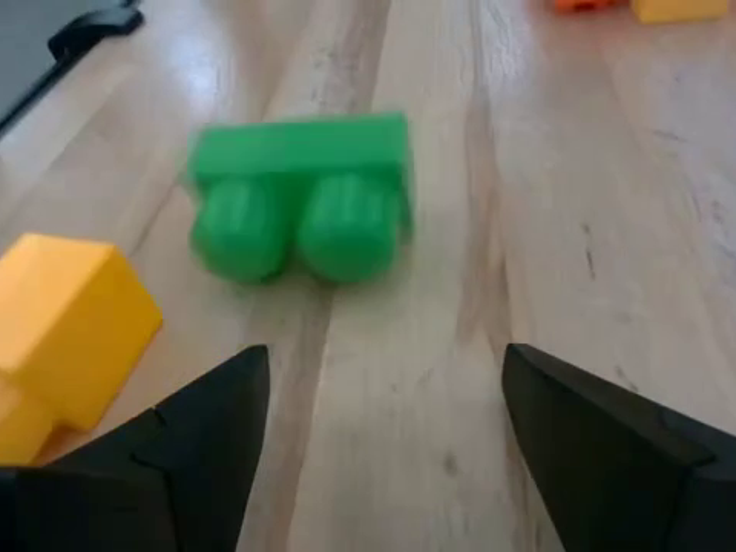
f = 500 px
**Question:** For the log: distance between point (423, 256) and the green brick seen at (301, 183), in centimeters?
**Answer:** 4

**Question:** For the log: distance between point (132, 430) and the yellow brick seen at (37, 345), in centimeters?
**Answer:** 6

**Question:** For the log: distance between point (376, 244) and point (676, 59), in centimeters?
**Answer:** 16

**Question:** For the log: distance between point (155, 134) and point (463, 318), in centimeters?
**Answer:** 16

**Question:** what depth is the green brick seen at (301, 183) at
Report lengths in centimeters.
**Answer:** 13

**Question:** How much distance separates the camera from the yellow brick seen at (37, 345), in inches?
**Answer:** 4

